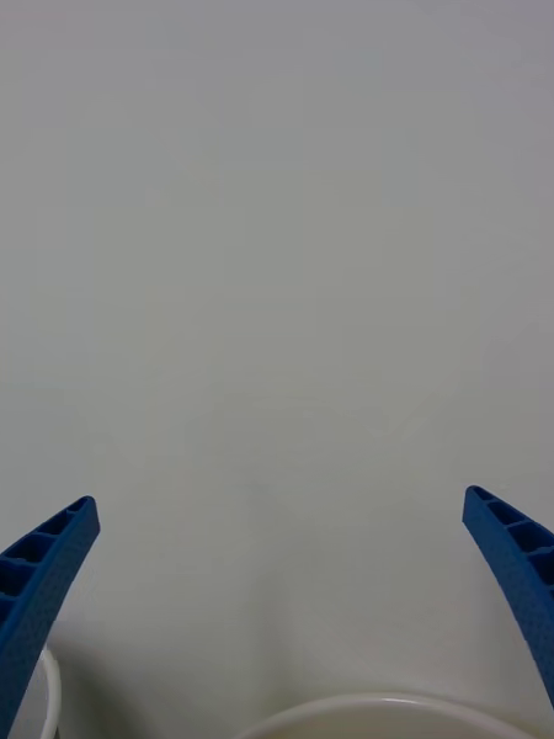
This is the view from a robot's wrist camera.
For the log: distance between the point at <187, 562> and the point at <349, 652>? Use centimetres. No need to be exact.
9 centimetres
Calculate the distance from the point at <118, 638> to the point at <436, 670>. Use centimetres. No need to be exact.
18 centimetres
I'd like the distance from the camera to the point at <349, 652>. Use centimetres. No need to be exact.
23 centimetres
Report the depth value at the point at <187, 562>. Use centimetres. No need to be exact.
26 centimetres
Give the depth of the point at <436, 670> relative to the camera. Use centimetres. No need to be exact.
22 centimetres
